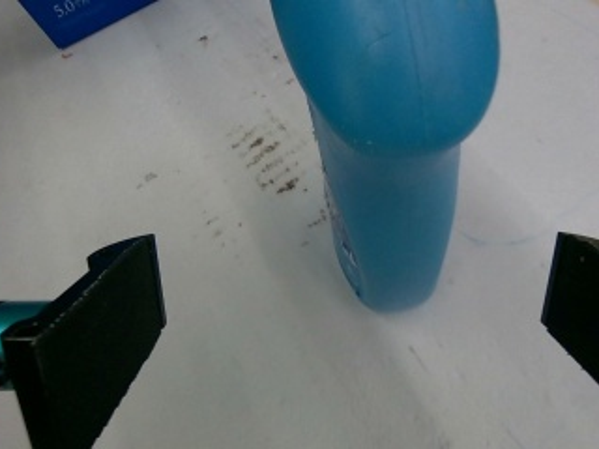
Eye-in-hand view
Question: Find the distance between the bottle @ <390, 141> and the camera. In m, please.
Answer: approximately 0.090 meters

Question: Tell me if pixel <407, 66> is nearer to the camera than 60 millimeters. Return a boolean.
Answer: false

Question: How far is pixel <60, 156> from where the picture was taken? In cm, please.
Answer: approximately 31.9 centimeters

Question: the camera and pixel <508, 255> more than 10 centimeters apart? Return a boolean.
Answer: true

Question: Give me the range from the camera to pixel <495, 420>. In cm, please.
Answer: approximately 18.5 centimeters

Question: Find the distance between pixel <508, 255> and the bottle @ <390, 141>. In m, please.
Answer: approximately 0.164 meters

